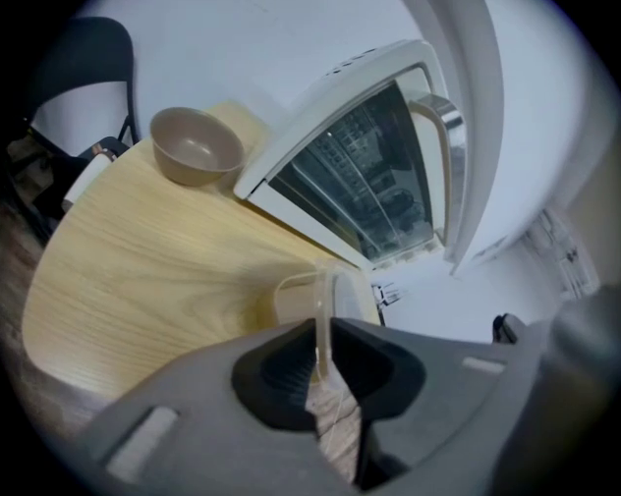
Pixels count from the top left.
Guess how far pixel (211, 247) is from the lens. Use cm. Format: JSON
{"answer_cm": 15.2}

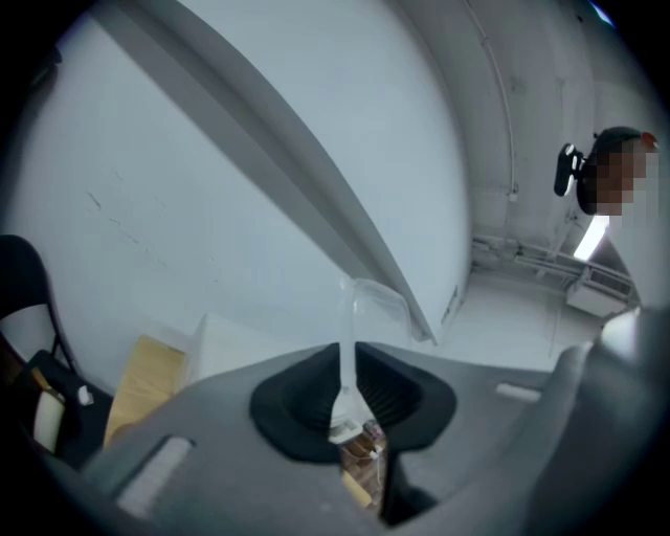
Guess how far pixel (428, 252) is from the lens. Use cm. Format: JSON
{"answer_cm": 91.3}

